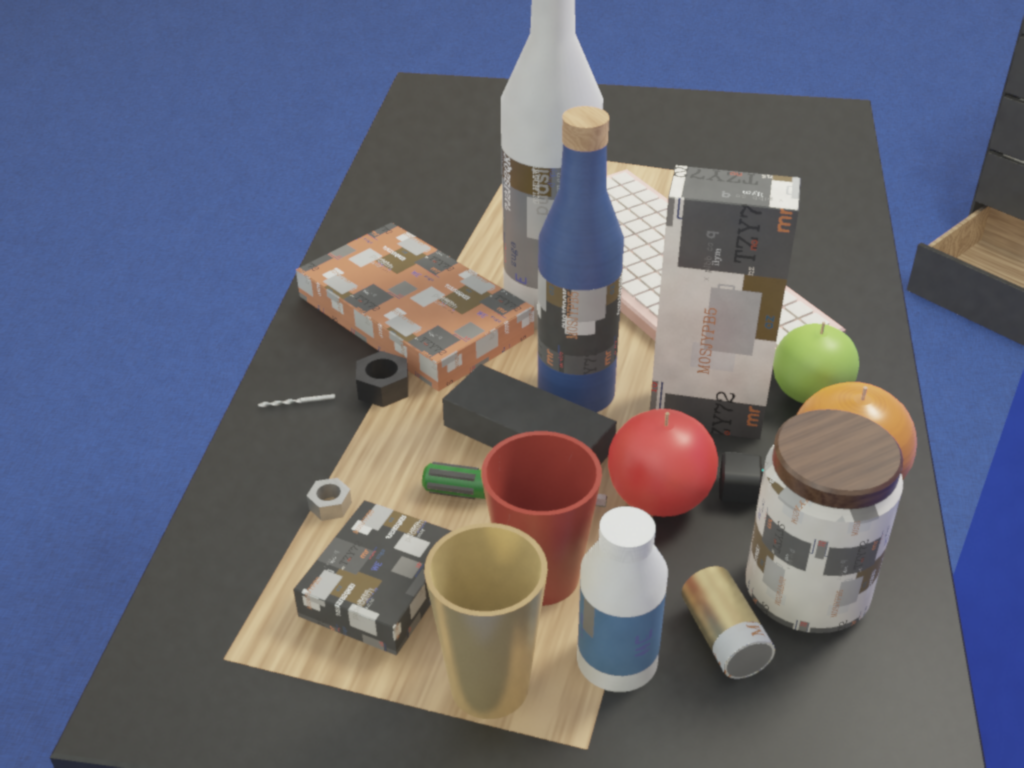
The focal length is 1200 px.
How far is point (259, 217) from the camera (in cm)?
261.8
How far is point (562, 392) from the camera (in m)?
0.89
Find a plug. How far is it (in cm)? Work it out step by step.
Position in the image: (740, 477)
Opposite edges: (738, 502), (743, 453)
Apparent size = sqrt((743 - 738)^2 + (502 - 453)^2) = 49 px
Actual size ≈ 3.4 cm
Depth = focal length * actual size / apparent size = 1200 * 3.4 / 49 = 83.3 cm
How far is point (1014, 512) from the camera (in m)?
1.48
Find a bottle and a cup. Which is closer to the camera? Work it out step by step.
Bottle: at (580, 271), depth ≈ 81.5 cm
Cup: at (487, 638), depth ≈ 63.5 cm
Comparison: 63.5 < 81.5
Closer: cup
